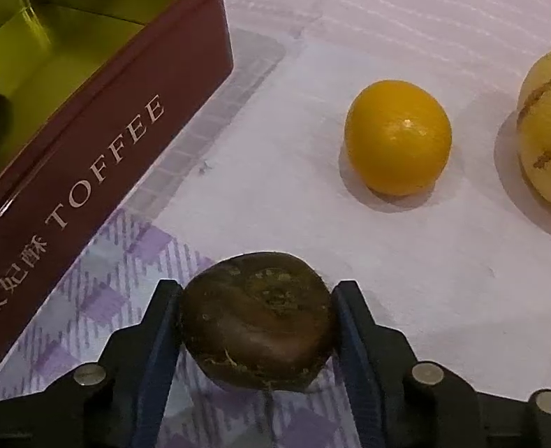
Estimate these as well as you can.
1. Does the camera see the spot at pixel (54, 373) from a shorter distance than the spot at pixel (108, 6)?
yes
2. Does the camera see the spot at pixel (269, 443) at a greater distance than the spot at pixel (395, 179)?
no
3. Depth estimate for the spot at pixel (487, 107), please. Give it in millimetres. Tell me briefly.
Along the camera's viewing axis, the spot at pixel (487, 107) is 165 mm out.
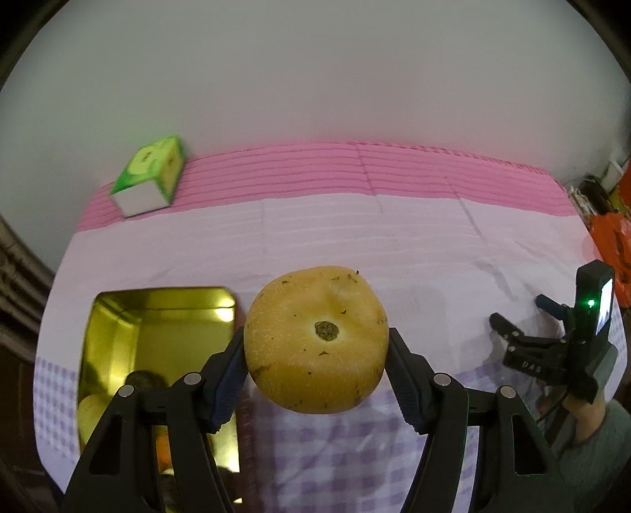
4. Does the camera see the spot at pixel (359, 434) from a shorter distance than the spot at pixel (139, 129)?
yes
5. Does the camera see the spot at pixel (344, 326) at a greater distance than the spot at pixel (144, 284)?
no
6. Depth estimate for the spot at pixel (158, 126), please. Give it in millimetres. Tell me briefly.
Along the camera's viewing axis, the spot at pixel (158, 126) is 306 mm out.
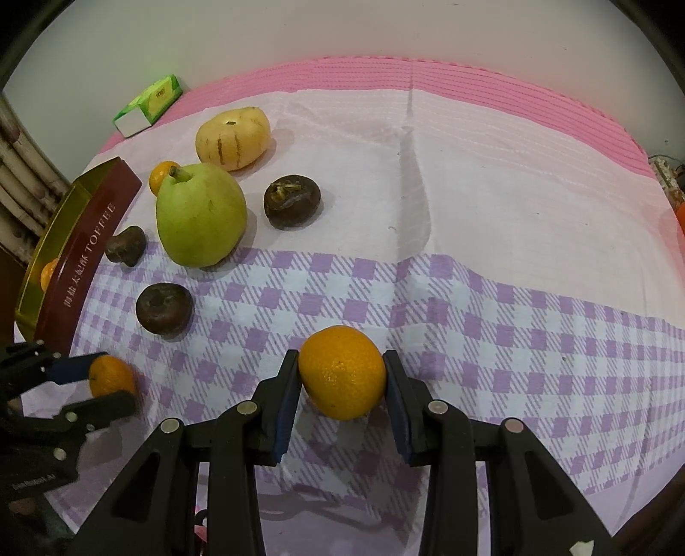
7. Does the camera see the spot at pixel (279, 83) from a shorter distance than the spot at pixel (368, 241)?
no
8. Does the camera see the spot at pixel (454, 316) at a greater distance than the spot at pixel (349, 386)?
yes
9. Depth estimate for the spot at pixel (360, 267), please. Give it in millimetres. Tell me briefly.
Along the camera's viewing axis, the spot at pixel (360, 267) is 153 mm out.
